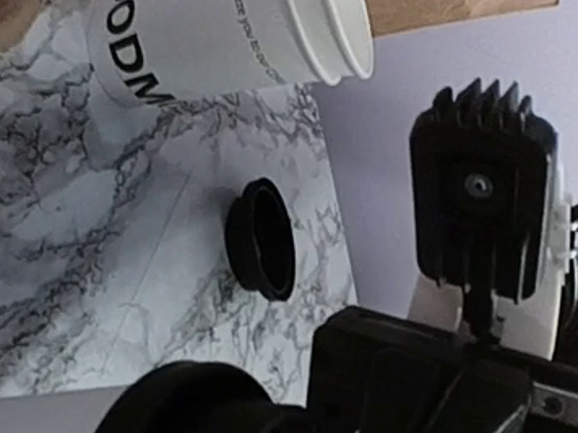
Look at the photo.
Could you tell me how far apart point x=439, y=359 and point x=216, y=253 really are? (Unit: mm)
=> 225 mm
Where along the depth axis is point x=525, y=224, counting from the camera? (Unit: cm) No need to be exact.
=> 13 cm
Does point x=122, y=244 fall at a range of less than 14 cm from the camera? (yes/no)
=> no
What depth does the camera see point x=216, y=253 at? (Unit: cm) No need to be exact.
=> 35 cm
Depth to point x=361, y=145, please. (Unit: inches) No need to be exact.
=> 28 in
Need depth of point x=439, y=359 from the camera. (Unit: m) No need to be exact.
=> 0.15 m
